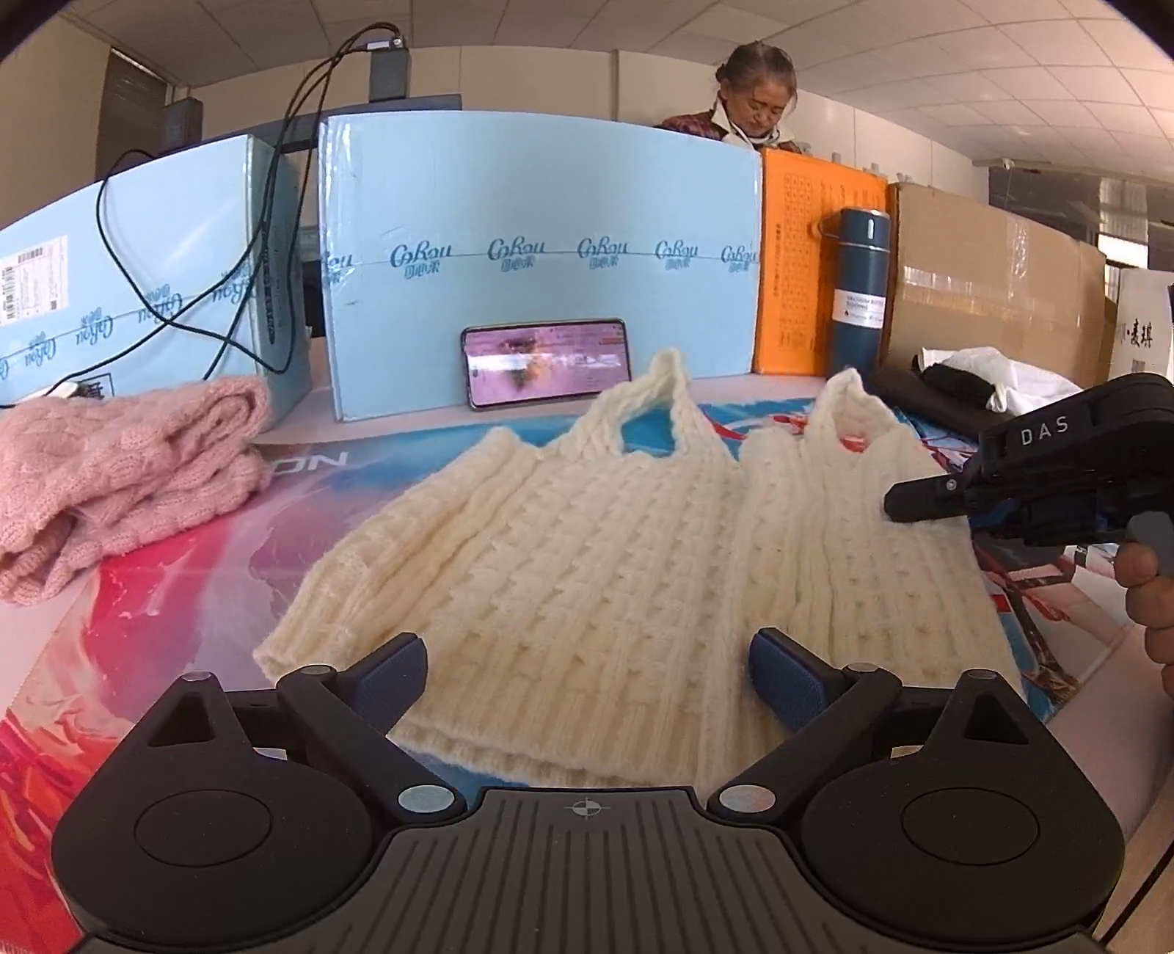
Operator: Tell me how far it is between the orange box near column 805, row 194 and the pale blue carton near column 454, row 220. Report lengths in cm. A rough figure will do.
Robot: About 43 cm
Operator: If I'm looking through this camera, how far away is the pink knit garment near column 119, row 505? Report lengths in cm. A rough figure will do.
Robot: About 22 cm
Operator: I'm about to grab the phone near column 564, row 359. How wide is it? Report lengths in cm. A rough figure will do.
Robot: About 7 cm
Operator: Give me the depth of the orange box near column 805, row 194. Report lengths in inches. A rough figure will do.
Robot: About 22 in
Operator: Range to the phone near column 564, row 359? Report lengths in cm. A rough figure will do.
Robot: About 50 cm
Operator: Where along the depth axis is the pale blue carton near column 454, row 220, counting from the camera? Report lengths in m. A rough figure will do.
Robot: About 0.42 m
